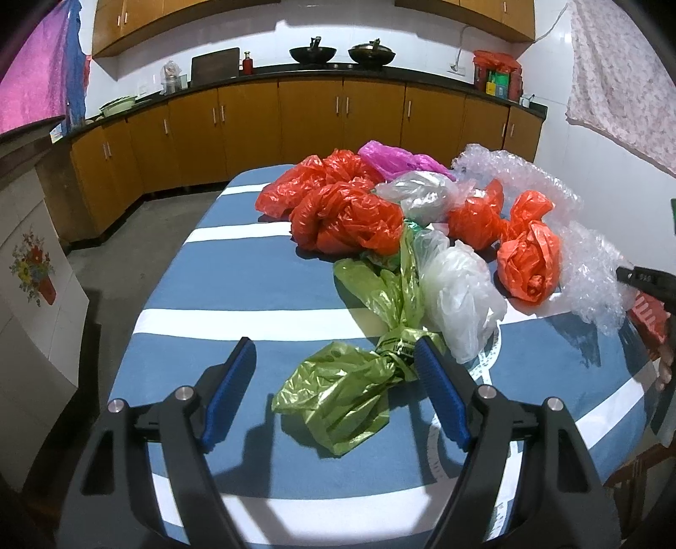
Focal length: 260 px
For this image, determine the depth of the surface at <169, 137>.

127.1 centimetres

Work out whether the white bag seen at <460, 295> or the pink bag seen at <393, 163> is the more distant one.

the pink bag

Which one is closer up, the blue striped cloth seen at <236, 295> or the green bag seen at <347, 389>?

the green bag

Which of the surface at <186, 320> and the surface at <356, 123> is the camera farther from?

the surface at <356, 123>

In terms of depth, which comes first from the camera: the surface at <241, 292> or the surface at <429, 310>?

the surface at <429, 310>

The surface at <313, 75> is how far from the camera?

115.3 centimetres

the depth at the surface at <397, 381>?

11.7 centimetres

